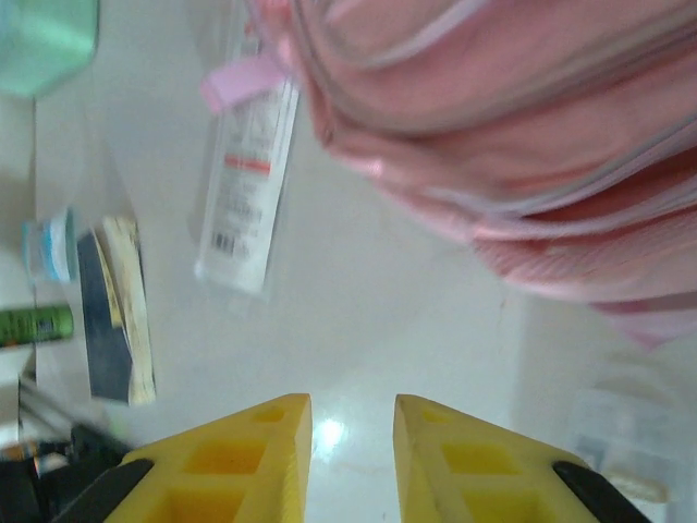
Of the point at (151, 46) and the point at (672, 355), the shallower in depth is the point at (672, 355).
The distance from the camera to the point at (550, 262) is fifteen centimetres.
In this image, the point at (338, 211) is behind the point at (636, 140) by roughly fifteen centimetres.
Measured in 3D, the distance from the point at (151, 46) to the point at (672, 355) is forty-seven centimetres.
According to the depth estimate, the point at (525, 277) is sixteen centimetres from the camera.
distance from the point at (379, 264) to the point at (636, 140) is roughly fifteen centimetres
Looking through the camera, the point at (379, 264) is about twenty-six centimetres away.
